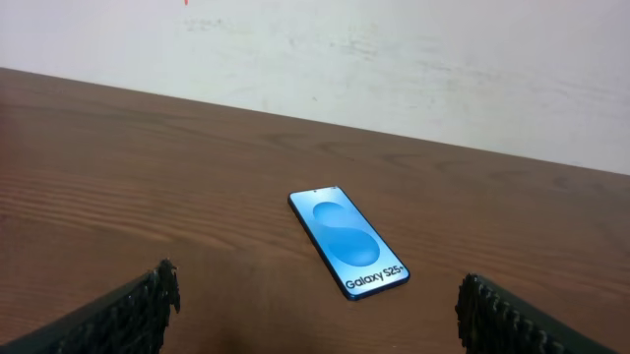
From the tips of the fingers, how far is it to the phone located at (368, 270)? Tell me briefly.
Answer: 9.1 inches.
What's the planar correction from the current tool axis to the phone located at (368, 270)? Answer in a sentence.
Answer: Move 2.0 inches right and 5.8 inches down.
